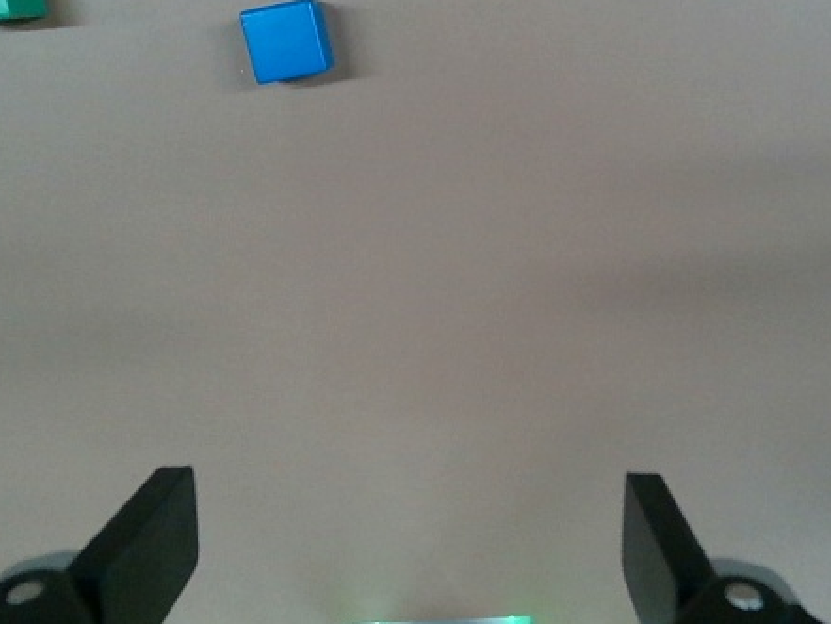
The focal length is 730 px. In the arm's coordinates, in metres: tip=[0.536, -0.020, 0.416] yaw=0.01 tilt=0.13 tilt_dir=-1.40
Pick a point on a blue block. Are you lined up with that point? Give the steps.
Blue block: at (283, 32)
Going straight down, the gripper lands at: (435, 168)
Offset right in the picture ≈ -0.100 m
Offset up in the picture ≈ 0.103 m
Picture right, in the arm's axes = (cos(yaw), sin(yaw)) = (cos(0.01), sin(0.01)) = (1.000, 0.010)
Picture up, in the arm's axes = (-sin(yaw), cos(yaw)) = (-0.010, 1.000)
Move = offset right · picture right + offset up · picture up = -0.100 · (1.000, 0.010) + 0.103 · (-0.010, 1.000) = (-0.101, 0.102) m
Target = tip + move = (0.536, -0.020) + (-0.101, 0.102) = (0.435, 0.082) m
Distance to move = √((-0.101)² + 0.102²) = 0.144 m
Lined up (within 0.02 m)? 0.144 ≥ 0.02, so no
